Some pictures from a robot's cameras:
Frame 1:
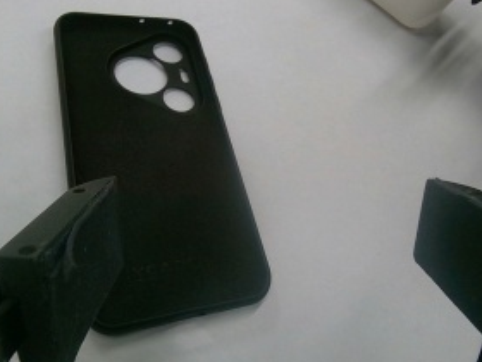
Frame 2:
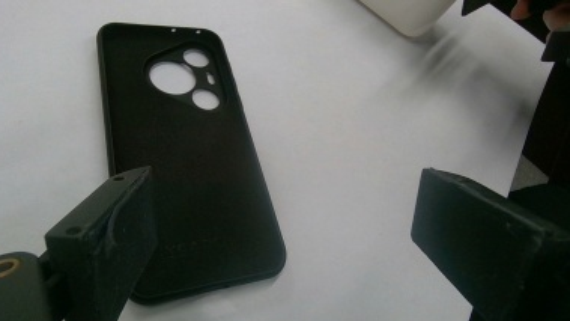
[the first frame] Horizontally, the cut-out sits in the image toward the left.
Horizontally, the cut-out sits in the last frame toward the left.
